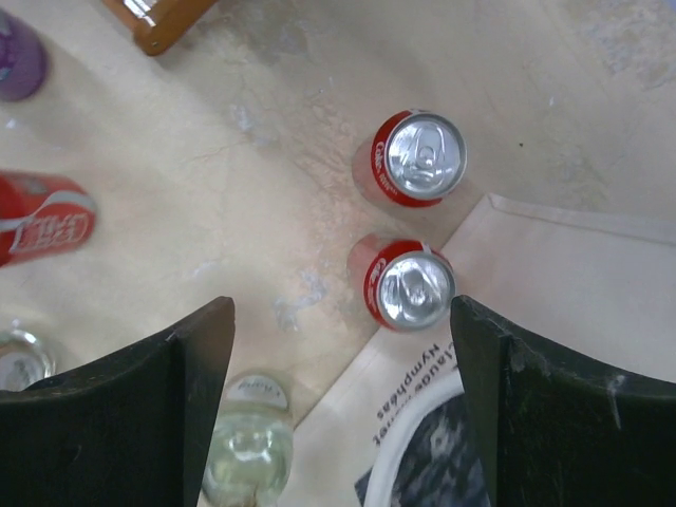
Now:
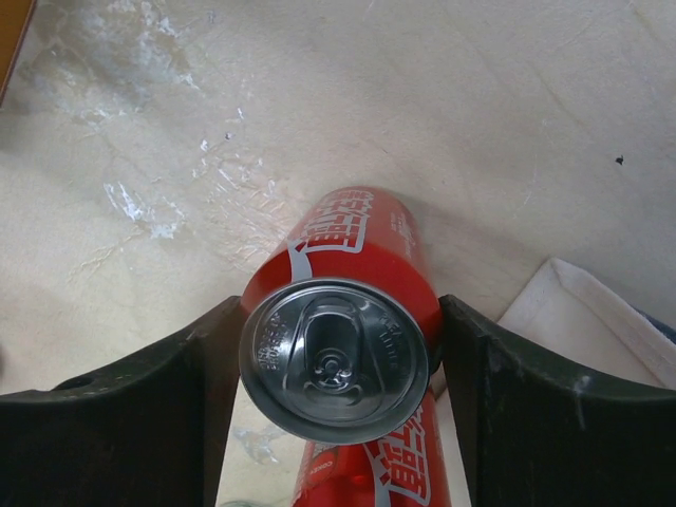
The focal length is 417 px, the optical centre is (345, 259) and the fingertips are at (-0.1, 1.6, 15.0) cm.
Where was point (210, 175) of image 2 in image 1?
[303, 112]
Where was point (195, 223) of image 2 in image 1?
[285, 141]
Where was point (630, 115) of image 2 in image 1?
[526, 122]
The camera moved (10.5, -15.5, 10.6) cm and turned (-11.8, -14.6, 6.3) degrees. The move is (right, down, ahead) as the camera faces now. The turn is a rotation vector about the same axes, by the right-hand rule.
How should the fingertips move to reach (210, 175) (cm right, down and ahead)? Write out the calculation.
In image 1: (303, 112)
Lens distortion: small
With the camera's turn undone = (303, 112) rotated by (11.8, 14.6, -6.3) degrees = (388, 6)
Disparity in x = 388 − 210 = 178 px
Pixels from centre = 388 − 345 = 43 px
Depth = (focal length × move right − pixels from centre × move ahead) / disparity = (417 × 10.5 − 43 × 10.6) / 178 = (4378.5 − 455.8) / 178 = 3922.7 / 178 = 22.0 cm
Right of the camera = (x − centre x) × depth / focal length = (210 − 345) × 22.0 / 417 = -7.1 cm
Down from the camera = (y − centre y) × depth / focal length = (175 − 259) × 22.0 / 417 = -4.4 cm
Offset = (right, down, depth) − fingertips = (-7.1, -4.4, 22.0) − (-0.1, 1.6, 15.0) = (-7.0, -6.0, 7.0) cm
Would closing now pinch that exact spot? no
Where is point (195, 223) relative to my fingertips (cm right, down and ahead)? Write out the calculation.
In image 1: (285, 141)
Lens distortion: small
With the camera's turn undone = (285, 141) rotated by (11.8, 14.6, -6.3) degrees = (373, 44)
Disparity in y = 44 − 223 = -179 px
Pixels from centre = 44 − 259 = -215 px
Depth = (focal length × move down − pixels from centre × move ahead) / disparity = (417 × (-15.5) − (-215) × 10.6) / (-179) = (-6463.5 − (-2279)) / (-179) = -4184.5 / (-179) = 23.4 cm
Right of the camera = (x − centre x) × depth / focal length = (195 − 345) × 23.4 / 417 = -8.4 cm
Down from the camera = (y − centre y) × depth / focal length = (223 − 259) × 23.4 / 417 = -2.0 cm
Offset = (right, down, depth) − fingertips = (-8.4, -2.0, 23.4) − (-0.1, 1.6, 15.0) = (-8.3, -3.6, 8.4) cm
Would closing now pinch that exact spot? no
